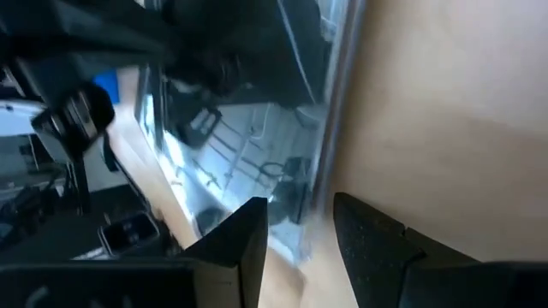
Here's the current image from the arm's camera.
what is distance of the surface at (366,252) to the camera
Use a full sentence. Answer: The surface at (366,252) sits 7.8 cm from the camera.
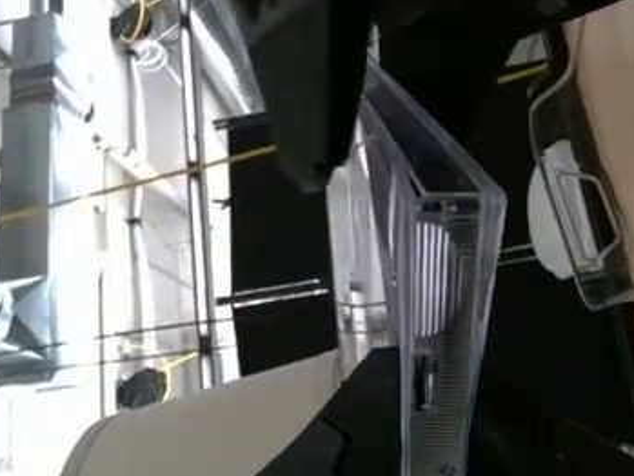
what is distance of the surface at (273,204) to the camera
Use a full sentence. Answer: The surface at (273,204) sits 224.6 cm from the camera.
